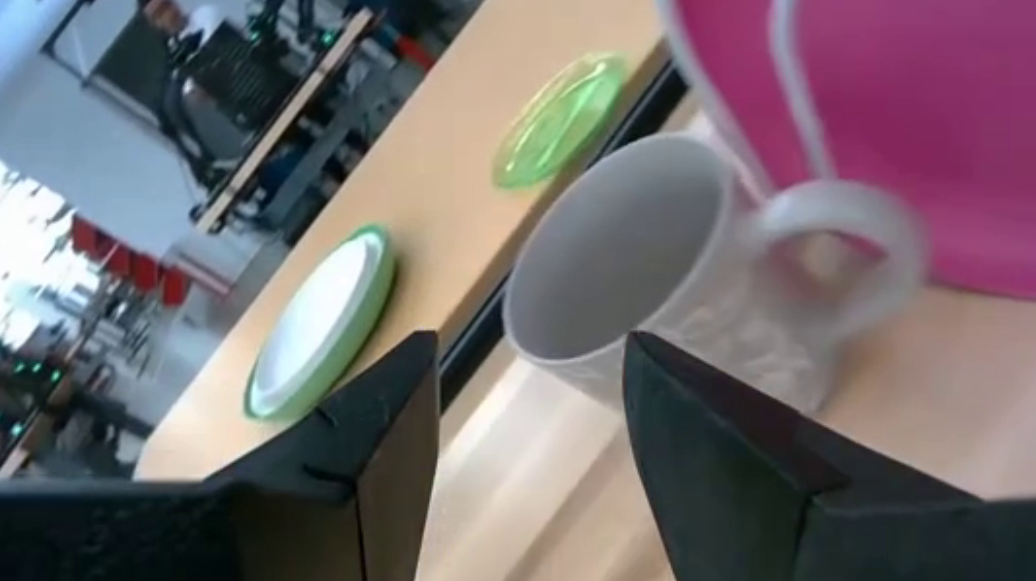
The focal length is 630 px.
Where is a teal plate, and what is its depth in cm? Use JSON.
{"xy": [327, 319], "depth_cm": 66.2}
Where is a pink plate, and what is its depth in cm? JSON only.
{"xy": [937, 2], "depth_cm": 18.7}
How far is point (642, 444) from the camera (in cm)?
9.4
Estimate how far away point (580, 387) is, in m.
0.221
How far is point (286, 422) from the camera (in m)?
0.638
